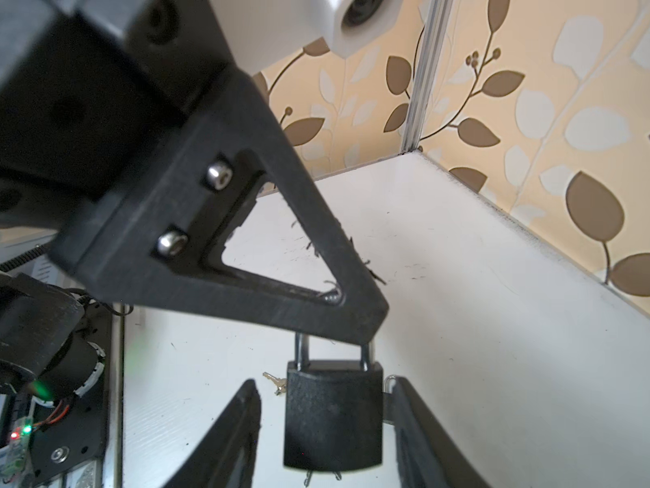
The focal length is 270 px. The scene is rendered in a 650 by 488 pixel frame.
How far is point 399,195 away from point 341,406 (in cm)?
57.0

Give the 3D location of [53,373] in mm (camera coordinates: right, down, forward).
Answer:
(-288, 128, 294)

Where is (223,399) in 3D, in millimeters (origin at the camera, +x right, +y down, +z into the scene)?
(-123, 176, 337)

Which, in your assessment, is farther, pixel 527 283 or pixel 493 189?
pixel 493 189

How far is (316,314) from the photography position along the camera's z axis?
0.082 metres

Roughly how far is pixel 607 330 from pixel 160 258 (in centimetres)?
57.6

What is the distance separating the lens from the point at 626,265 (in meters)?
0.443

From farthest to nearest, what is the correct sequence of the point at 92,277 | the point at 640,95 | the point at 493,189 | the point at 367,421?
the point at 493,189 > the point at 640,95 > the point at 367,421 > the point at 92,277

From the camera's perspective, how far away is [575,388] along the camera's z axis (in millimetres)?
348

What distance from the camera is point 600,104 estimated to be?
0.411m

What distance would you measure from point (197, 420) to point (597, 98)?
703 mm

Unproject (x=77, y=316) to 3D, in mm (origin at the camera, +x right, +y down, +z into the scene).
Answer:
(-263, 71, 294)

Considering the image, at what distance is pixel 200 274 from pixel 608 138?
1.983ft

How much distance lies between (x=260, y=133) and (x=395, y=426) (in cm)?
9.4

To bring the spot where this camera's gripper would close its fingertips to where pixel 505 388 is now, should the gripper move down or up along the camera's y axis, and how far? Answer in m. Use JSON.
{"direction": "down", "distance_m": 0.123}

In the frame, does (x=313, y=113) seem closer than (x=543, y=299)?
No

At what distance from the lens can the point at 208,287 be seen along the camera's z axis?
75 millimetres

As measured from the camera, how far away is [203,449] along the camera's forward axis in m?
0.065

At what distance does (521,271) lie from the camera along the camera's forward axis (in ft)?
1.547

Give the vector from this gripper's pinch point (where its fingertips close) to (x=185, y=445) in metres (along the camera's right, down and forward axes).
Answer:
(-0.153, 0.159, 0.211)

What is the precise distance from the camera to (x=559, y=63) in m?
0.439

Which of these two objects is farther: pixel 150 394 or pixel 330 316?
pixel 150 394

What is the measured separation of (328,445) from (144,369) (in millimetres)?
375

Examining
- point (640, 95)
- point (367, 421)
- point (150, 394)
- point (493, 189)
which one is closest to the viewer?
point (367, 421)

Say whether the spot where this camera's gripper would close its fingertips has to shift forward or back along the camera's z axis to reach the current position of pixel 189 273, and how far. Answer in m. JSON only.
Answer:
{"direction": "back", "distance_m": 0.020}

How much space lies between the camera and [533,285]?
0.453 meters

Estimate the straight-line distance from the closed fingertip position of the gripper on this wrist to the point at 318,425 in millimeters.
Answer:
12
